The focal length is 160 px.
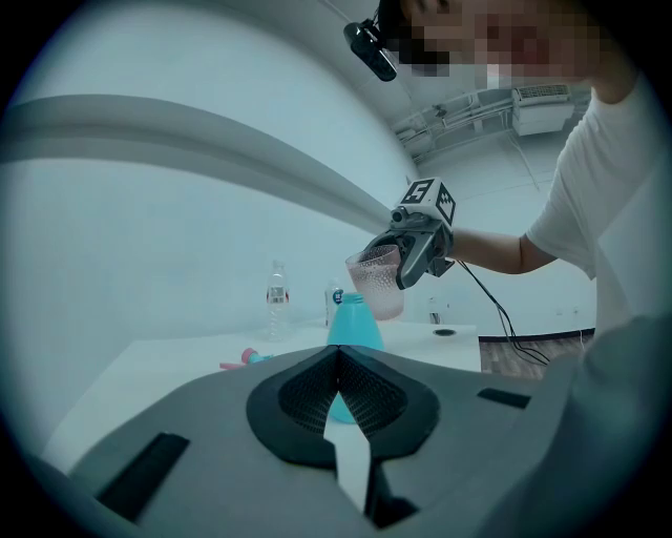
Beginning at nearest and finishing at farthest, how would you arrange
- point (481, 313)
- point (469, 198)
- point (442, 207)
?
point (442, 207)
point (481, 313)
point (469, 198)

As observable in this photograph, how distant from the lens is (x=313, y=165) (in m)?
0.678

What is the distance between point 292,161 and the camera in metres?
0.636

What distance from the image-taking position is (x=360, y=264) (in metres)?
0.207

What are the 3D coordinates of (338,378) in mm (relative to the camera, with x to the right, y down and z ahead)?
(2, 78, 99)

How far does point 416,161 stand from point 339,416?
11.043 ft

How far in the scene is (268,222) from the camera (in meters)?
0.634

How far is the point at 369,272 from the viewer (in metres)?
0.201

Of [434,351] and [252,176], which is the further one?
[252,176]

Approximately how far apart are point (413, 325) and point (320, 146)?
2.975 ft

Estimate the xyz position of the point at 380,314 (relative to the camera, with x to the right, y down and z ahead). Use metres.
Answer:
(0.060, 0.061, 0.203)

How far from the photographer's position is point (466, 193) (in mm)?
1878

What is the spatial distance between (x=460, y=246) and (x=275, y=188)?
2.440ft

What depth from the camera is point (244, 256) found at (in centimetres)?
55.0

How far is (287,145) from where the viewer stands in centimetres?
54.1

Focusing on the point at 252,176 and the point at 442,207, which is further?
the point at 252,176

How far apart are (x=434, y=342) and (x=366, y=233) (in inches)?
37.87

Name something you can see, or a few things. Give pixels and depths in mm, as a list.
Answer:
- cup [378, 281]: 198 mm
- container [355, 324]: 158 mm
